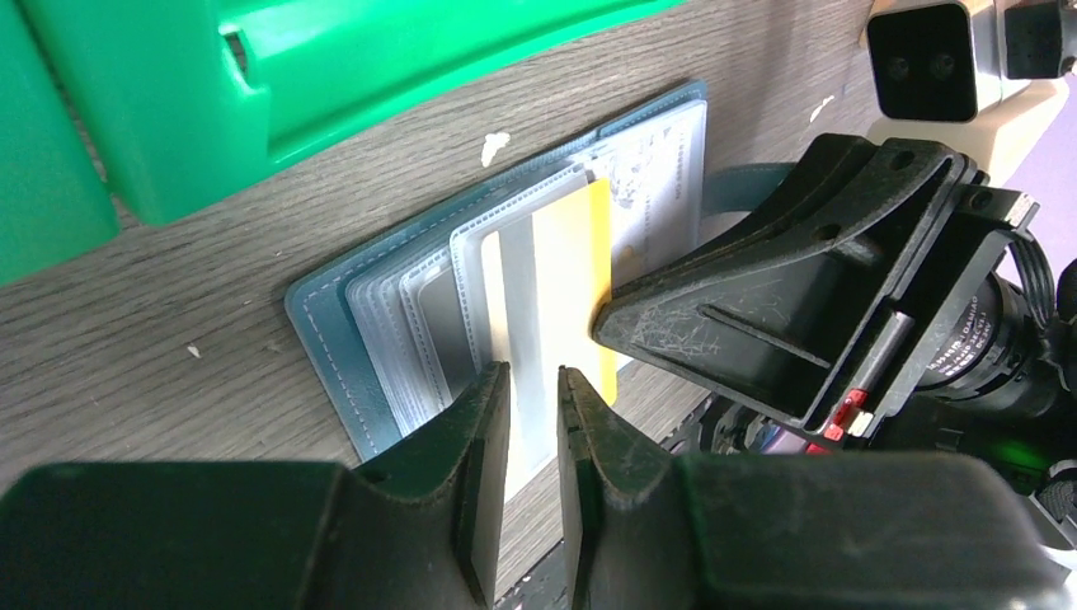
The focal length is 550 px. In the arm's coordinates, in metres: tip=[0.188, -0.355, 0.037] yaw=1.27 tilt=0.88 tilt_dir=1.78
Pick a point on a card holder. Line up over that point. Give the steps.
Card holder: at (324, 331)
Going straight down, the gripper lands at: (498, 357)
Gap right in the image ~ -0.044 m
Gap up in the image ~ 0.025 m
Image right, in the arm's axes = (cos(yaw), sin(yaw)) = (cos(1.27), sin(1.27)) = (0.296, 0.955)
Image up, in the arm's axes = (-sin(yaw), cos(yaw)) = (-0.955, 0.296)
Move = gap right * image right + gap up * image up = -0.044 * (0.296, 0.955) + 0.025 * (-0.955, 0.296) = (-0.037, -0.035) m
Goal = tip + move = (0.188, -0.355) + (-0.037, -0.035) = (0.151, -0.390) m
Length of the move = sqrt((-0.037)**2 + (-0.035)**2) = 0.051 m
Lined up before the move (within 0.02 m)? 0.051 >= 0.02, so no
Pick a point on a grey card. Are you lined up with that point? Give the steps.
Grey card: at (437, 324)
Going straight down, the gripper lands at: (498, 357)
Gap right in the image ~ -0.017 m
Gap up in the image ~ 0.017 m
Image right, in the arm's axes = (cos(yaw), sin(yaw)) = (cos(1.27), sin(1.27)) = (0.296, 0.955)
Image up, in the arm's axes = (-sin(yaw), cos(yaw)) = (-0.955, 0.296)
Move = gap right * image right + gap up * image up = -0.017 * (0.296, 0.955) + 0.017 * (-0.955, 0.296) = (-0.021, -0.011) m
Goal = tip + move = (0.188, -0.355) + (-0.021, -0.011) = (0.167, -0.366) m
Length of the move = sqrt((-0.021)**2 + (-0.011)**2) = 0.024 m
Lined up (within 0.02 m)? 0.024 >= 0.02, so no
